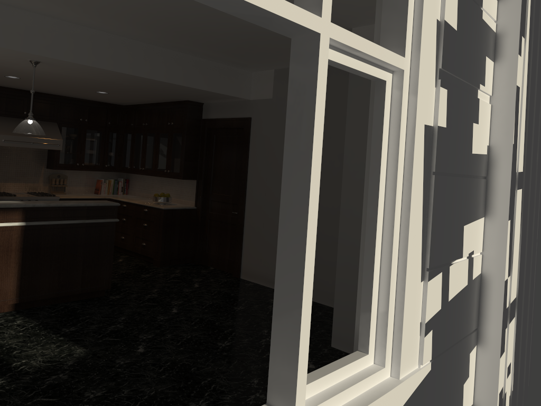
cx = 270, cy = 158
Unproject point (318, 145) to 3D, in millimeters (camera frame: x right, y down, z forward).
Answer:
(197, -54, 1898)

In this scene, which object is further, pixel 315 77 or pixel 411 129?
pixel 411 129

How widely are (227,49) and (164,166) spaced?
2866mm

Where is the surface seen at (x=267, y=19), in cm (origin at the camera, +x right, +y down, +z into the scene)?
(-1, -52, 174)

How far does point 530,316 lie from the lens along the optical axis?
3936mm

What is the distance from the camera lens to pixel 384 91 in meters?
2.42

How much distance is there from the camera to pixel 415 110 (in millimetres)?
2440

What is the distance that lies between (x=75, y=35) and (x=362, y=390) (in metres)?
4.40

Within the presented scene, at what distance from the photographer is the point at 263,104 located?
663 centimetres

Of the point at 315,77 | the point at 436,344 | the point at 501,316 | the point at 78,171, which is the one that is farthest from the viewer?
the point at 78,171

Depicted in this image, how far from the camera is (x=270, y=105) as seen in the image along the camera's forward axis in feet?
21.5

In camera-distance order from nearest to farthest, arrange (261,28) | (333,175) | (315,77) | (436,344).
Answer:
(315,77) → (436,344) → (261,28) → (333,175)

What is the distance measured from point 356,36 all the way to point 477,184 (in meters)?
1.65

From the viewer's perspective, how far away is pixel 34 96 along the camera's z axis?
7.56 meters

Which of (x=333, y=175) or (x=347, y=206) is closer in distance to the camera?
(x=347, y=206)

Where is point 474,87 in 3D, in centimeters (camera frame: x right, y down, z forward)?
(134, -47, 306)

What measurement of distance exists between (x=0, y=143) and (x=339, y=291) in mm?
5560

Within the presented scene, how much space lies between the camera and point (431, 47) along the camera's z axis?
255 centimetres

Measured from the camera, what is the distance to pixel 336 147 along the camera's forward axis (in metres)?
5.72

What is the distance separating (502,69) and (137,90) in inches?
193

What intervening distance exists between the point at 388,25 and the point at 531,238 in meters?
2.42

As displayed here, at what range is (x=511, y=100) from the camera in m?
3.25

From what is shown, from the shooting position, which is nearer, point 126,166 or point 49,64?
point 49,64
